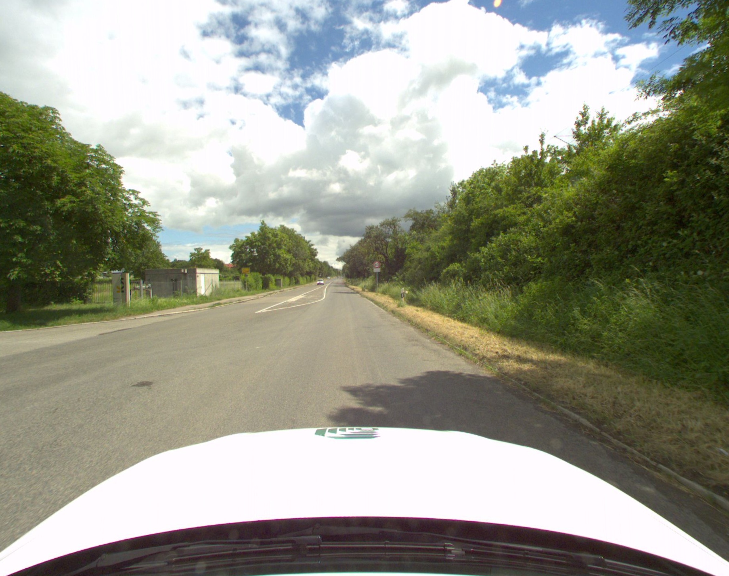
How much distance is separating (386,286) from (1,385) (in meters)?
32.1

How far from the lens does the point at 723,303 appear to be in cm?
621

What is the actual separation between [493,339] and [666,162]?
5.04m

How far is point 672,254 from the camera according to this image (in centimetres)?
805

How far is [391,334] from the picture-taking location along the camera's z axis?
10778mm

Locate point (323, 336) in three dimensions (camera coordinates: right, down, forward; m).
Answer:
(-1.14, 1.29, 10.55)

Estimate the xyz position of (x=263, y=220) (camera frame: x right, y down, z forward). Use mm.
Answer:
(-15101, -9880, 56934)

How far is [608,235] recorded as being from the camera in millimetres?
9950

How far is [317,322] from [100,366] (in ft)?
24.9

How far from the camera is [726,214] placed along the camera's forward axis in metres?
7.11

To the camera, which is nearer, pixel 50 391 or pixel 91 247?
pixel 50 391

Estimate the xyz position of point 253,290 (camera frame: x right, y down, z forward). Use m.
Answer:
(-14.08, 0.28, 48.57)

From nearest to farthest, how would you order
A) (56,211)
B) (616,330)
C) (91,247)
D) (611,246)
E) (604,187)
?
(616,330)
(611,246)
(604,187)
(56,211)
(91,247)

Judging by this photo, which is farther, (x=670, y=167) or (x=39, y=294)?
(x=39, y=294)

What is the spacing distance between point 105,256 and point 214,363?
13943 mm

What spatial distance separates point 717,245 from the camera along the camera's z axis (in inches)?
282

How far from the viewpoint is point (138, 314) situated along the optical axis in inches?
763

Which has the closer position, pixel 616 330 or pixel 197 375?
pixel 197 375

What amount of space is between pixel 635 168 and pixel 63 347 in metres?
14.8

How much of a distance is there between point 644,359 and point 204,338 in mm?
9455

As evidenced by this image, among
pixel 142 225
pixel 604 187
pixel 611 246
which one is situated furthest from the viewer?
pixel 142 225

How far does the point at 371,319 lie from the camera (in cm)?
1490

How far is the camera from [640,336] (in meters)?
6.40
